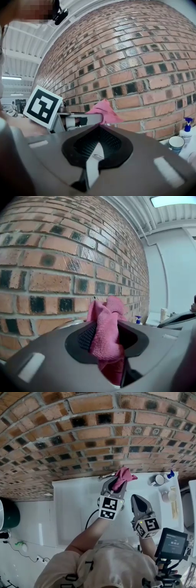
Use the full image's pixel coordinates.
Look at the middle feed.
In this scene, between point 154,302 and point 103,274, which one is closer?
point 103,274

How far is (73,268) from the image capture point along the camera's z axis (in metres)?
0.162

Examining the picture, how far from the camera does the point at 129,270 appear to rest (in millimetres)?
372

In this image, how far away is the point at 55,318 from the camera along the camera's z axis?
13.7cm

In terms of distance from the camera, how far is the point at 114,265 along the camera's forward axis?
0.883 ft

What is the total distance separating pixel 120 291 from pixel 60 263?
11.50 inches

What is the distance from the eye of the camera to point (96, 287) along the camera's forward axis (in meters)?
0.212

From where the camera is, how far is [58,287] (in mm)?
142

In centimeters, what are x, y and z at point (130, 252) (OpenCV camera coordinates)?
(27.2, -36.4, 39.4)

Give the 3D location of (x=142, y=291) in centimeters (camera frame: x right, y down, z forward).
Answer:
(54.8, -3.0, 59.2)

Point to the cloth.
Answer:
(106, 329)

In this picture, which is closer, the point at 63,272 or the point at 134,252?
the point at 63,272

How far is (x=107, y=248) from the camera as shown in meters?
0.240

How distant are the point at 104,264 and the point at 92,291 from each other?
13.0cm

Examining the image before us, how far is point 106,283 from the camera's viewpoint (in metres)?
0.240

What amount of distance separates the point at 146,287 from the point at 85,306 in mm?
984

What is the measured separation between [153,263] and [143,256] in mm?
397

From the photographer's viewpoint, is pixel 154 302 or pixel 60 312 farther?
pixel 154 302
